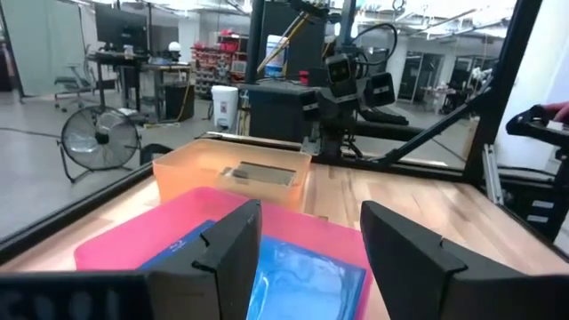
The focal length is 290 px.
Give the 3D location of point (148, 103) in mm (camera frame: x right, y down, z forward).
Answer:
(-1866, -801, 3846)

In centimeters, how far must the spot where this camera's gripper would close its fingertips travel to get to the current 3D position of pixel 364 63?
48.6

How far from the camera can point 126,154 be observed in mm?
2570

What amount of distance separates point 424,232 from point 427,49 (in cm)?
453.9

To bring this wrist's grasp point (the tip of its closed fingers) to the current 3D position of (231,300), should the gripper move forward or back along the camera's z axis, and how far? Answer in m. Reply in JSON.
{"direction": "back", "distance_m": 0.041}

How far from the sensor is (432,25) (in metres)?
3.810

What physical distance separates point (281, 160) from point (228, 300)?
525mm

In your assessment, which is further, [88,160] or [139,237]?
[88,160]

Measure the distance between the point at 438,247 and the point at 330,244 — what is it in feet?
0.947

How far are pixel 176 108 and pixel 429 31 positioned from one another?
3575 mm

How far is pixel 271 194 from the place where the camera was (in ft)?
1.427

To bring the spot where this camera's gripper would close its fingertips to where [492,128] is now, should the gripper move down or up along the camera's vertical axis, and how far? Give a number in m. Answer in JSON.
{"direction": "up", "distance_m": 0.102}

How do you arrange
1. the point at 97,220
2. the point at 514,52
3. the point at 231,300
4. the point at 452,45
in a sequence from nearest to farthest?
the point at 231,300
the point at 97,220
the point at 514,52
the point at 452,45

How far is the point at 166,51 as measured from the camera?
402.2 centimetres

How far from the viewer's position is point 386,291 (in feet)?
0.283

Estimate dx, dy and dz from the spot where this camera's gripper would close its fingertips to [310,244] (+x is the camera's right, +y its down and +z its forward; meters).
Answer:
(0.019, 0.081, 0.243)

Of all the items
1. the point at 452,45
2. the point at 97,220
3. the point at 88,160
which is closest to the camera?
the point at 97,220

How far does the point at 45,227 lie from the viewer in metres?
0.376

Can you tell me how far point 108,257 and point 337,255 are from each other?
248 mm

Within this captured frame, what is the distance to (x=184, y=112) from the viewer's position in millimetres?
3865

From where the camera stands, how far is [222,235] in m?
0.075

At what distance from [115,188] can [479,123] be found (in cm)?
79.1

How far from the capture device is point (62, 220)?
400 millimetres

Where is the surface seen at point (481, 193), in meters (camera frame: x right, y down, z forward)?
(0.443, 0.069, 0.651)

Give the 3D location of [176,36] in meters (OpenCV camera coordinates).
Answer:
(-1.538, -1.758, 3.980)

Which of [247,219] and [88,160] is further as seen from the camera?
[88,160]
